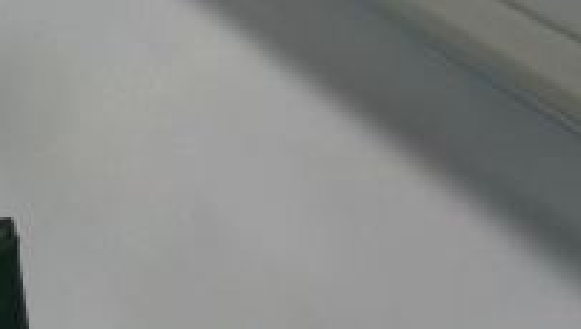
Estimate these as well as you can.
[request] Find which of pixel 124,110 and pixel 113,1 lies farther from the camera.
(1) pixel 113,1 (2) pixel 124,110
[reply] 1
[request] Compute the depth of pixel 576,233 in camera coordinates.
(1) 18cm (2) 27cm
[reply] 1
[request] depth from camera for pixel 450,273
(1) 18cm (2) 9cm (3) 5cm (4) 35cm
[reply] 1
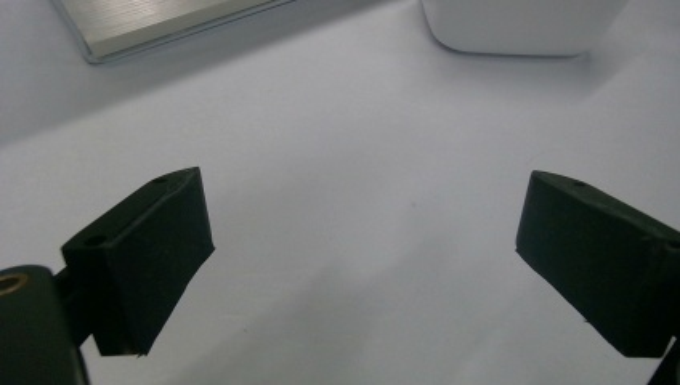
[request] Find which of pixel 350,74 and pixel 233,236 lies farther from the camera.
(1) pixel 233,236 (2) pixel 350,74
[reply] 2
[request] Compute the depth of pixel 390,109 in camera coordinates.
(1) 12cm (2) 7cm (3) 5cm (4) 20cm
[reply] 4
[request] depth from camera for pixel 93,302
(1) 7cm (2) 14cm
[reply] 1
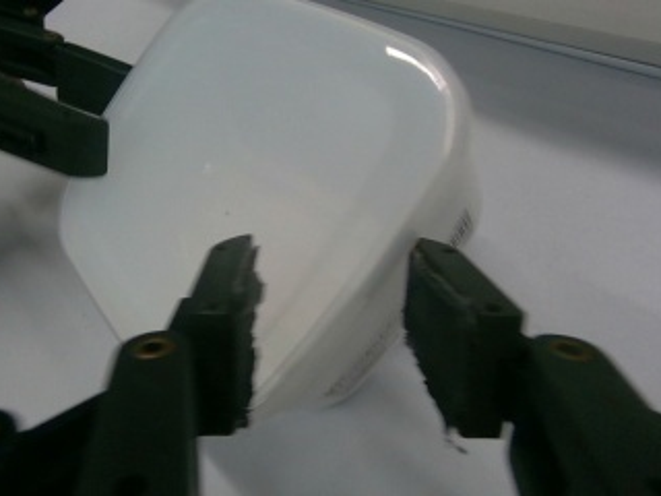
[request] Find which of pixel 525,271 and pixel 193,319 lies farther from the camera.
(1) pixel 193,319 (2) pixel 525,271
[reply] 2
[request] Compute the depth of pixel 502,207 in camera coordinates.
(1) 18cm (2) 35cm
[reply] 1
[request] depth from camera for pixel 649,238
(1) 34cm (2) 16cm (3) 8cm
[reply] 2
